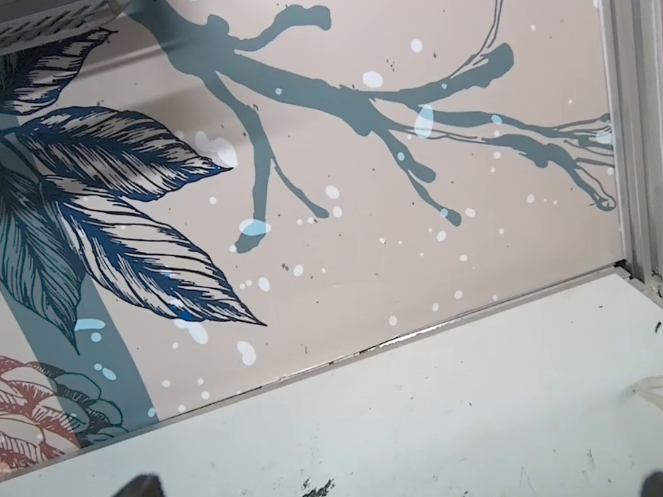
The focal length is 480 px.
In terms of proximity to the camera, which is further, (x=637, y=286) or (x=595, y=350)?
(x=637, y=286)

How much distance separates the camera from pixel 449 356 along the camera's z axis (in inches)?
17.89

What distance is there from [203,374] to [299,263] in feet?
0.520

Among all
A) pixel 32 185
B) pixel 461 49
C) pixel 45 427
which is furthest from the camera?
pixel 45 427

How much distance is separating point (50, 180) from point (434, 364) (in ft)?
1.309

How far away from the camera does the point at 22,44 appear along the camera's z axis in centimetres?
33.3

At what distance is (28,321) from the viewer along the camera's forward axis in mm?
540

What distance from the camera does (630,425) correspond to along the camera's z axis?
31.8cm

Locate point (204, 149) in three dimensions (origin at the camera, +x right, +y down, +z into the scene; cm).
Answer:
(-11.9, -9.1, 48.3)

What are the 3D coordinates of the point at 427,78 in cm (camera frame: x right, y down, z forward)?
(9.6, -15.8, 45.3)

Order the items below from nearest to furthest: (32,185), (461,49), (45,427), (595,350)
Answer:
(595,350), (461,49), (32,185), (45,427)

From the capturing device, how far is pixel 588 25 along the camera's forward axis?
0.427m

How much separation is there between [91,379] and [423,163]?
16.23 inches

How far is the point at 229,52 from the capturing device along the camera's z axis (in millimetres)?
452

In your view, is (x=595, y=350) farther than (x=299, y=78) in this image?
No

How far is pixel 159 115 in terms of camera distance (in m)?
0.473

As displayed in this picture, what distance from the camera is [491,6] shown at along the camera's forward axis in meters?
0.426

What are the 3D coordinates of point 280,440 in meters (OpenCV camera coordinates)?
(-0.040, 0.157, 0.443)

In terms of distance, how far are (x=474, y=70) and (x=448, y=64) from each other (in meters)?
0.026

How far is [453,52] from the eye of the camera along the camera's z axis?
17.46 inches

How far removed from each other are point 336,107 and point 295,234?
13.1 centimetres

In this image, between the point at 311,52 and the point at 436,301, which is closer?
the point at 311,52

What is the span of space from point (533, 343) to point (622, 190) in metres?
0.199
